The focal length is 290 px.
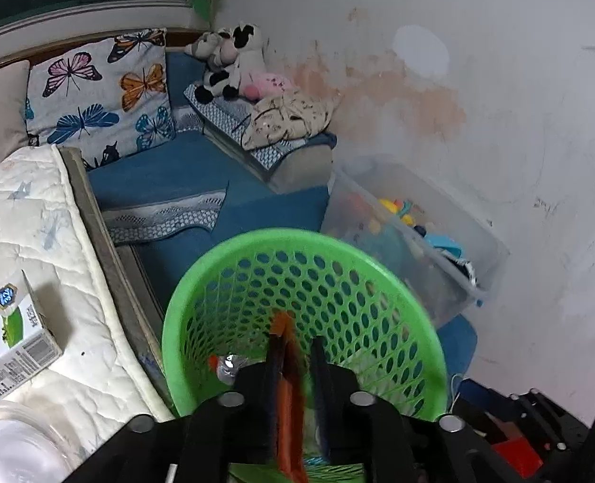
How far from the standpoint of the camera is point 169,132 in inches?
41.39

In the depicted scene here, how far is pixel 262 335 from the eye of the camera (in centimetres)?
41.7

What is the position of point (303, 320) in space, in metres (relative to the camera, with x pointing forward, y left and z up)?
(0.398, -0.008, -0.110)

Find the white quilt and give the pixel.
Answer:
(8, 213)

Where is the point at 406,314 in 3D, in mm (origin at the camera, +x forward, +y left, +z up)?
(311, -125, -82)

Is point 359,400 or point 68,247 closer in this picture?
point 359,400

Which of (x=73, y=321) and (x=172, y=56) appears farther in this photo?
(x=172, y=56)

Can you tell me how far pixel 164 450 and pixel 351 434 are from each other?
5.2 cm

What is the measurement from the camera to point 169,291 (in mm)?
567

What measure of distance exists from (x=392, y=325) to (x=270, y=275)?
0.516 feet

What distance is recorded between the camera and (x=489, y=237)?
670 mm

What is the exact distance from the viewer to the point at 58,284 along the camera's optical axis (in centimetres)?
19.3

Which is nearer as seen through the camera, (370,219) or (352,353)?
(352,353)

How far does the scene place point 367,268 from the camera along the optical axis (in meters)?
0.335

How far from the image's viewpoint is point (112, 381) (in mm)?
157

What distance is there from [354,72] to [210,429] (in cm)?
100.2

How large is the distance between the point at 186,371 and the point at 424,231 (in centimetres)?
67.5

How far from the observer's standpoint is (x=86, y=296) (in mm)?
197
